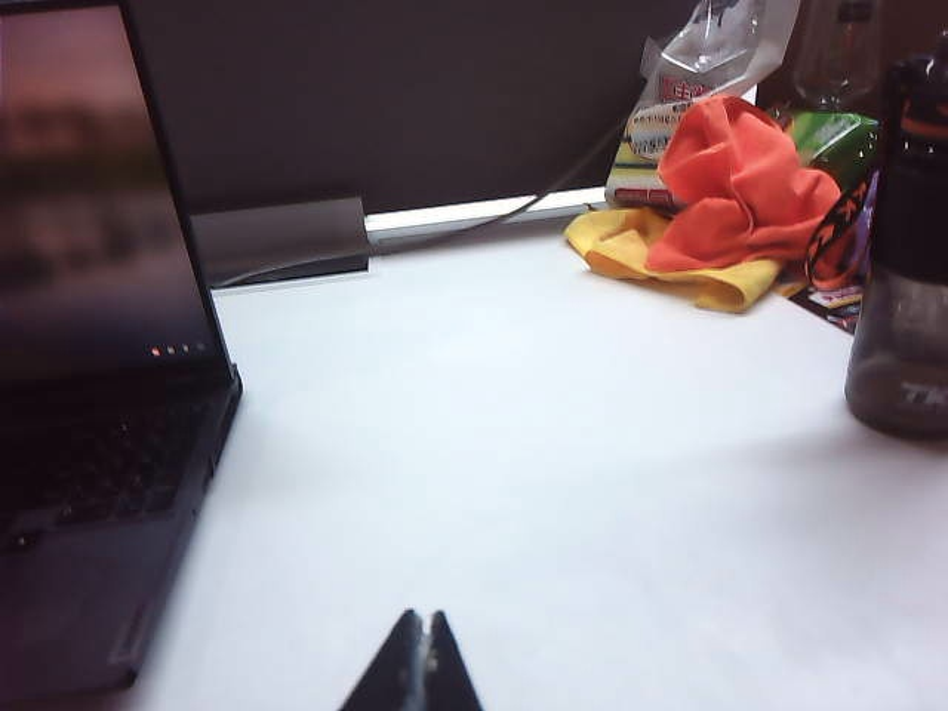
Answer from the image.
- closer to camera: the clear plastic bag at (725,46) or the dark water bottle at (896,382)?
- the dark water bottle
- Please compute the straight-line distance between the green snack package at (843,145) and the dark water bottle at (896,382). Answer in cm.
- 32.1 cm
